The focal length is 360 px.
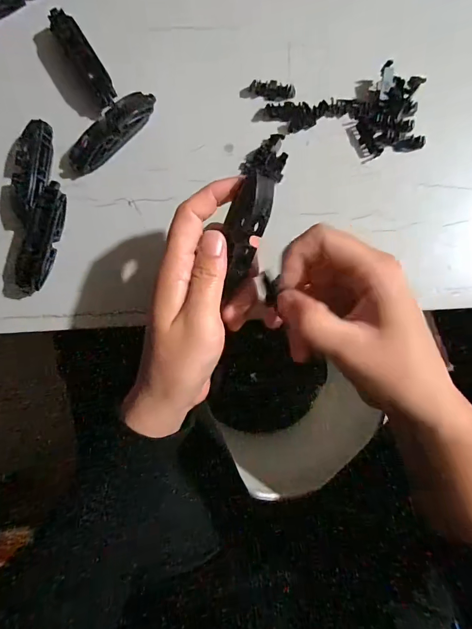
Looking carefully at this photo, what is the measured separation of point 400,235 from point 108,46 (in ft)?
0.865

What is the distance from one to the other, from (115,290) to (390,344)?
19.9cm

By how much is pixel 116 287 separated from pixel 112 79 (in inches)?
6.06

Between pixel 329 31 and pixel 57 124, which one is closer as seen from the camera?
pixel 329 31

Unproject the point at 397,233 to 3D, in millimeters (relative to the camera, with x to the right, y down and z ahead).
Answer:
(127, -63, 279)

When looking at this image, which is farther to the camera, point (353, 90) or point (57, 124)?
point (57, 124)

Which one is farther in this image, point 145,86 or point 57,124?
point 57,124

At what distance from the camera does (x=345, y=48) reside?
285 millimetres

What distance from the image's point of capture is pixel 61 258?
0.270 metres

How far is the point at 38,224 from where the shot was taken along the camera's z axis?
0.260 metres

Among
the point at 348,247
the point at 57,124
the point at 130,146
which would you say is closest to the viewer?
the point at 348,247

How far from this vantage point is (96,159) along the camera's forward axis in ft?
0.858

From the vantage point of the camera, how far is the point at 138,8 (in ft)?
0.904

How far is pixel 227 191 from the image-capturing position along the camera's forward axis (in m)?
0.210

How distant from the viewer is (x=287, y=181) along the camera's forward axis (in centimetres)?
27.4

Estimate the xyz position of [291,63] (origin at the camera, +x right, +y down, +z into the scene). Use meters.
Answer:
(0.044, -0.199, 0.281)

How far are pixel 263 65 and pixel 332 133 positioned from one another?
77mm

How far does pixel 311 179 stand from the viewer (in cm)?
27.8

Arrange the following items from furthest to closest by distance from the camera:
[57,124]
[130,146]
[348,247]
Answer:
[57,124] → [130,146] → [348,247]

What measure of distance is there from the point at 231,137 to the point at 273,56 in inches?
2.94

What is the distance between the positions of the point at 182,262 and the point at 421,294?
0.630 feet

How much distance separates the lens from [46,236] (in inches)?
10.37

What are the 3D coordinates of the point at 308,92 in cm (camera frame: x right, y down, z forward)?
(5.7, -17.2, 27.6)
